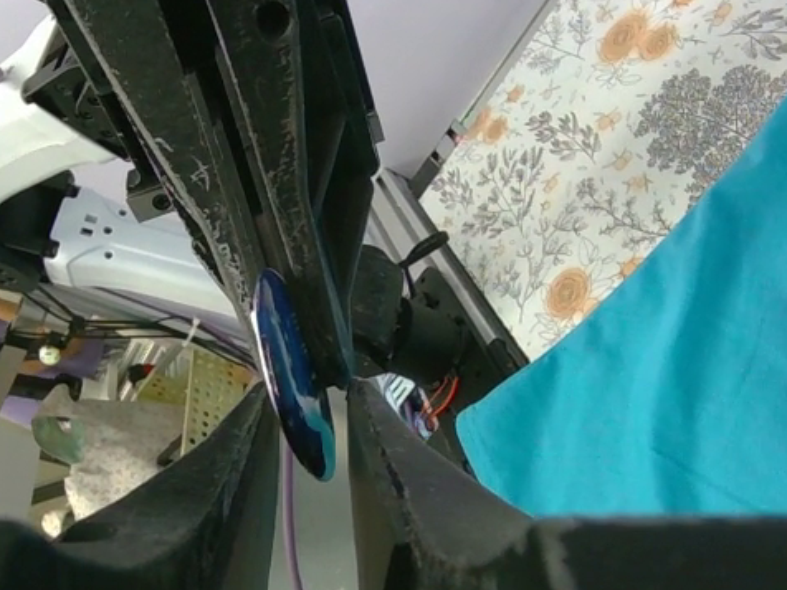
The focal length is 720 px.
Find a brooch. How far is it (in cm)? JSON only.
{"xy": [290, 384], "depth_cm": 13.1}
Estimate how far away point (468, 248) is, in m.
0.653
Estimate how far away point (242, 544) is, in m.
0.087
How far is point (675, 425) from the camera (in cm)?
40.7
